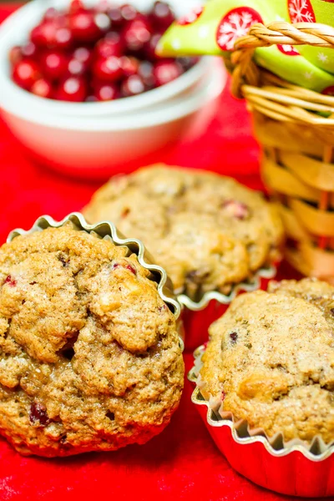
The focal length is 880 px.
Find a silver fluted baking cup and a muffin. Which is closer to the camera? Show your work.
Silver fluted baking cup: pixel (117, 240), depth ≈ 28.0 cm
Muffin: pixel (192, 225), depth ≈ 32.6 cm
Compare the depths: 28.0 < 32.6
Answer: silver fluted baking cup
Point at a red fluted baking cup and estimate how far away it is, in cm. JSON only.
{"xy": [215, 306], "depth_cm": 31.8}
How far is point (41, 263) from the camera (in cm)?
27.1
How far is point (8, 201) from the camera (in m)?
0.393
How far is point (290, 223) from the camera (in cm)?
34.1
